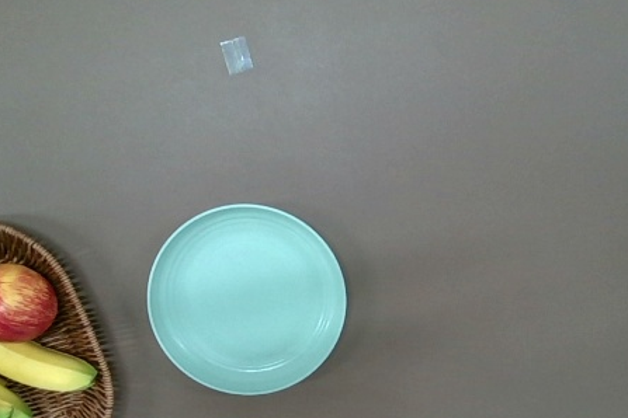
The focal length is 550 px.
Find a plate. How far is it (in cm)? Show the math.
Location: (245, 288)
Edges: (148, 300), (346, 300)
Apparent size = 346 − 148 = 198 px
True size ≈ 19.7 cm
Depth = focal length × true size ÷ apparent size = 550 × 19.7 ÷ 198 = 54.7 cm
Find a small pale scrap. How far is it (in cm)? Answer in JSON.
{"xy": [236, 51], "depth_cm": 50.9}
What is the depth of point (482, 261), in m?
0.562
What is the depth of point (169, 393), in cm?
58.8
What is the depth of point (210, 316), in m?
0.563
